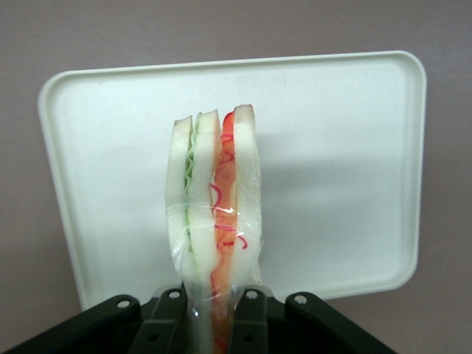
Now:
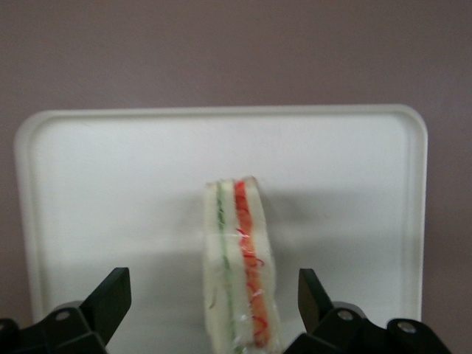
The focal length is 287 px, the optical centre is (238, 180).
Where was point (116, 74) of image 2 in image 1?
[125, 31]
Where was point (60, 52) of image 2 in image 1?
[69, 11]
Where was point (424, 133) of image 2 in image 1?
[423, 77]
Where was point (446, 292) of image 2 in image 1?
[440, 226]
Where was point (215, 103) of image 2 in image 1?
[222, 56]
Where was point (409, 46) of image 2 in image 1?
out of view
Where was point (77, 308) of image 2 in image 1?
on the gripper
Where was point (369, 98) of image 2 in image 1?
[370, 44]
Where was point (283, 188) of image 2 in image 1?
[290, 136]
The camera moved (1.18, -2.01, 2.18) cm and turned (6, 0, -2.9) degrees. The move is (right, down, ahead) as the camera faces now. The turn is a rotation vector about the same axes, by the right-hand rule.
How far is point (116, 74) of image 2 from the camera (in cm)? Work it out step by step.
Same point in image 1: (125, 31)
Lens distortion: small
With the camera's turn undone = (125, 31) rotated by (-6, 0, 2.9) degrees = (137, 62)
Parallax in x = 137 - 116 = 21 px
Pixels from centre = 137 - 238 = -101 px
Depth = (focal length * move right - pixels from centre * move ahead) / parallax = (287 * 1.18 - (-101) * 2.18) / 21 = (338.66 - (-220.18)) / 21 = 558.84 / 21 = 26.6 cm
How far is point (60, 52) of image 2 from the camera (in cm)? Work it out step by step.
Same point in image 1: (69, 11)
Lens distortion: small
With the camera's turn undone = (69, 11) rotated by (-6, 0, 2.9) degrees = (86, 42)
Parallax in x = 86 - 60 = 26 px
Pixels from centre = 86 - 238 = -152 px
Depth = (focal length * move right - pixels from centre * move ahead) / parallax = (287 * 1.18 - (-152) * 2.18) / 26 = (338.66 - (-331.36)) / 26 = 670.02 / 26 = 25.8 cm
